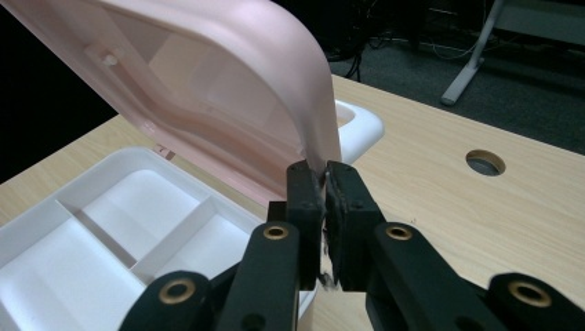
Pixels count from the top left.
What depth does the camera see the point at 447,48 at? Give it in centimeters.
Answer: 177.0 cm.
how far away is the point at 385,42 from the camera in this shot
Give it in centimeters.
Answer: 190.4 cm.
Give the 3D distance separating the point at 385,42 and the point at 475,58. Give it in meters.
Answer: 0.546 m.
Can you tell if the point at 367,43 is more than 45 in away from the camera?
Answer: Yes.
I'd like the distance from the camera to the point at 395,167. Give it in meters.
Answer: 0.411 m.
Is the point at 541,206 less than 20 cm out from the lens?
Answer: No.
